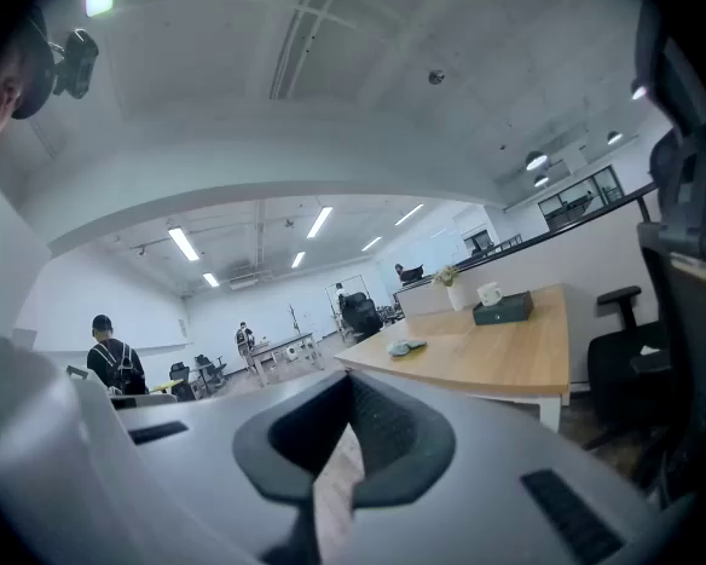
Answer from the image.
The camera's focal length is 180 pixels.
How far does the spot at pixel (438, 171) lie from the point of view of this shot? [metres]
around 2.63 meters
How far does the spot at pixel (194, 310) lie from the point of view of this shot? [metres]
around 4.62 meters
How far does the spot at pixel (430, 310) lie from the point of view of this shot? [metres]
around 1.39 meters
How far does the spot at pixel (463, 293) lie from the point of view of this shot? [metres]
around 1.09 meters
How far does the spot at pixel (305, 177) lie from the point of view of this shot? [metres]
around 1.37 meters
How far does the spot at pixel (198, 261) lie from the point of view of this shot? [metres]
around 3.85 meters
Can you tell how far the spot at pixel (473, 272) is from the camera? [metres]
around 1.03 meters
